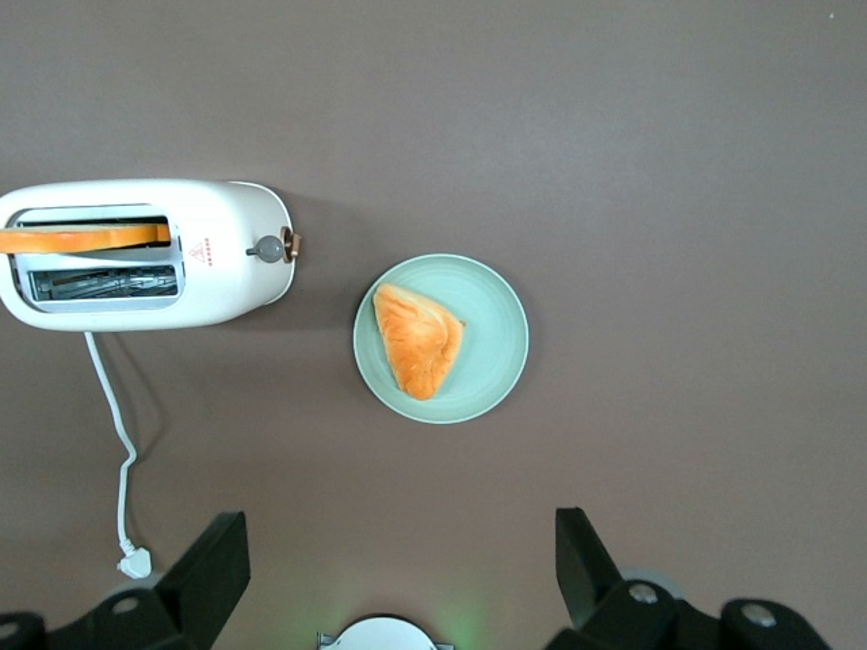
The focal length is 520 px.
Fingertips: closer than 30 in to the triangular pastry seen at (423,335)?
Yes.
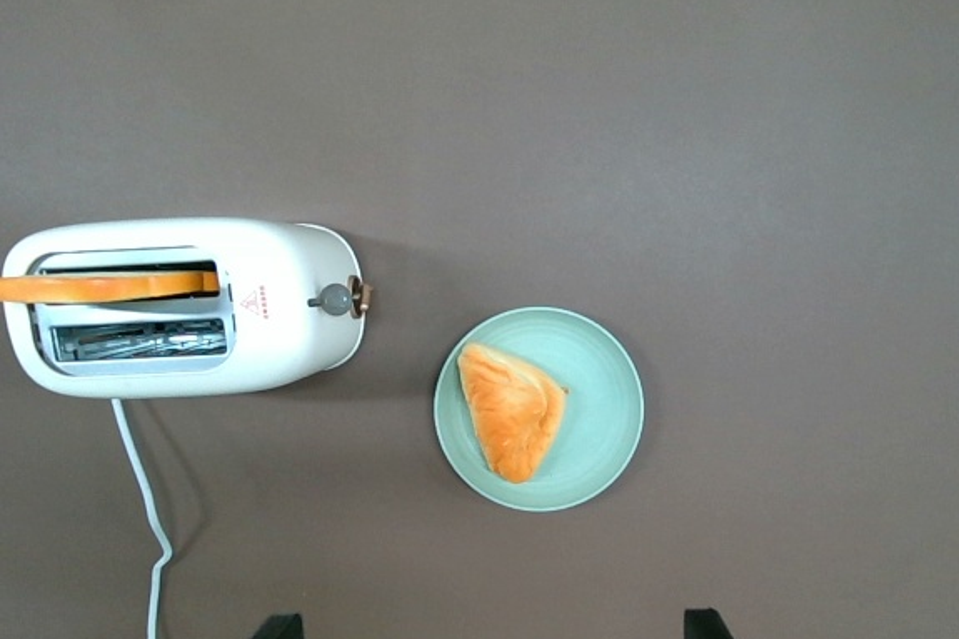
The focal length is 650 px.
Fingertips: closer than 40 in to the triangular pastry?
Yes.
